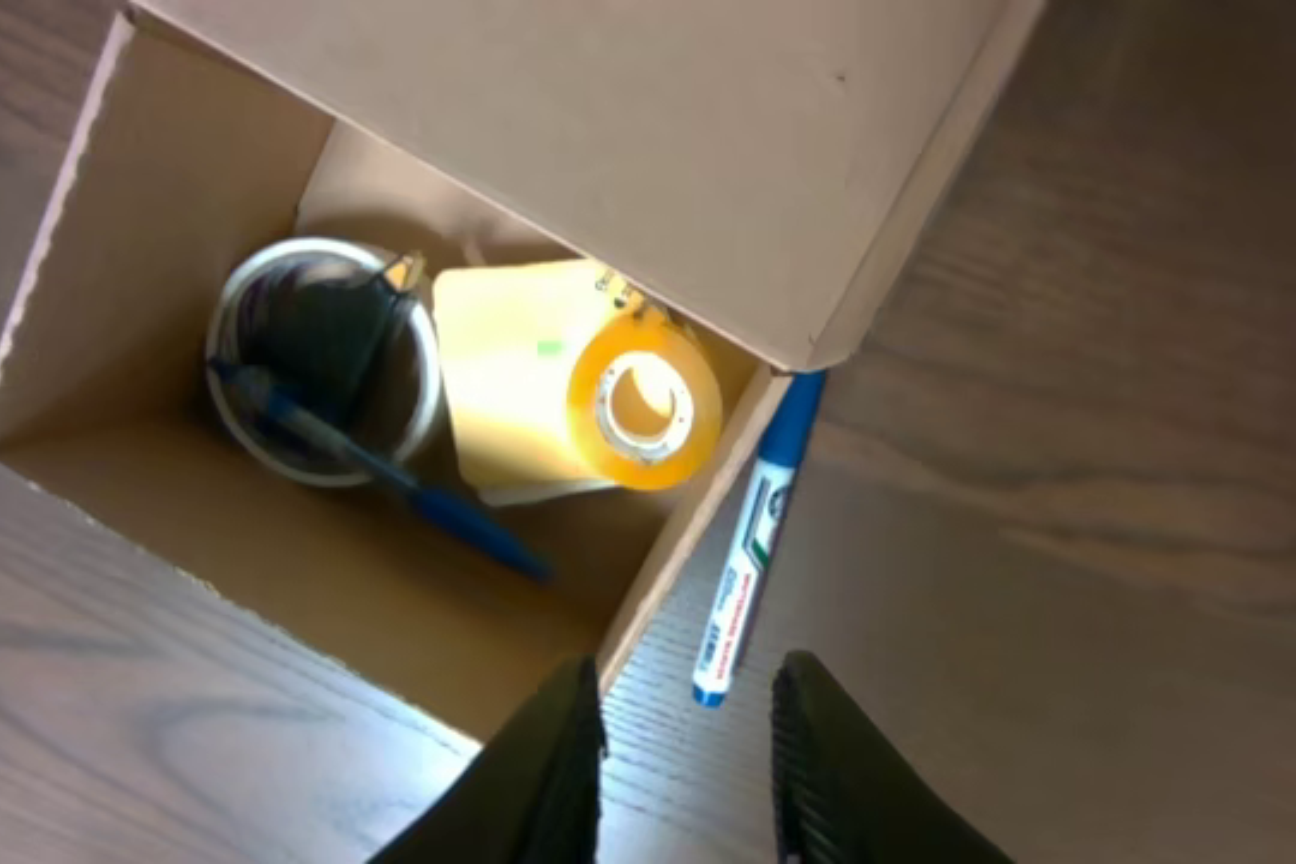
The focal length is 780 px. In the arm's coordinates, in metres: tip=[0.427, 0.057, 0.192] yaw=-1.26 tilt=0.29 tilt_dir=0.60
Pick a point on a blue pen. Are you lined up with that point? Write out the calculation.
Blue pen: at (783, 442)
Where the gripper would land: (723, 492)
Gap right in the image ≈ 0.018 m
Gap up in the image ≈ 0.001 m
Image right, in the arm's axes = (cos(yaw), sin(yaw)) = (cos(-1.26), sin(-1.26)) = (0.306, -0.952)
Image up, in the arm's axes = (-sin(yaw), cos(yaw)) = (0.952, 0.306)
Move = gap right × image right + gap up × image up = 0.018 × (0.306, -0.952) + 0.001 × (0.952, 0.306) = (0.006, -0.017) m
Goal = tip + move = (0.427, 0.057) + (0.006, -0.017) = (0.433, 0.040) m
Length of the move = √(0.006² + (-0.017)²) = 0.018 m
Lined up (within 0.02 m)? 0.018 < 0.02, so yes
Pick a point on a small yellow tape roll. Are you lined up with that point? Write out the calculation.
Small yellow tape roll: at (646, 447)
Where the gripper would land: (723, 492)
Gap right in the image ≈ -0.028 m
Gap up in the image ≈ 0.003 m
Image right, in the arm's axes = (cos(yaw), sin(yaw)) = (cos(-1.26), sin(-1.26)) = (0.306, -0.952)
Image up, in the arm's axes = (-sin(yaw), cos(yaw)) = (0.952, 0.306)
Move = gap right × image right + gap up × image up = -0.028 × (0.306, -0.952) + 0.003 × (0.952, 0.306) = (-0.006, 0.028) m
Goal = tip + move = (0.427, 0.057) + (-0.006, 0.028) = (0.421, 0.085) m
Length of the move = √((-0.006)² + 0.028²) = 0.029 m
Lined up (within 0.02 m)? 0.029 ≥ 0.02, so no
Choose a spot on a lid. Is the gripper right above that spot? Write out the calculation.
Lid: at (726, 140)
Where the gripper would land: (723, 492)
Gap right in the image ≈ 0.000 m
Gap up in the image ≈ 0.090 m
Image right, in the arm's axes = (cos(yaw), sin(yaw)) = (cos(-1.26), sin(-1.26)) = (0.306, -0.952)
Image up, in the arm's axes = (-sin(yaw), cos(yaw)) = (0.952, 0.306)
Move = gap right × image right + gap up × image up = 0.000 × (0.306, -0.952) + 0.090 × (0.952, 0.306) = (0.086, 0.028) m
Goal = tip + move = (0.427, 0.057) + (0.086, 0.028) = (0.513, 0.085) m
Length of the move = √(0.086² + 0.028²) = 0.090 m
Lined up (within 0.02 m)? 0.090 ≥ 0.02, so no
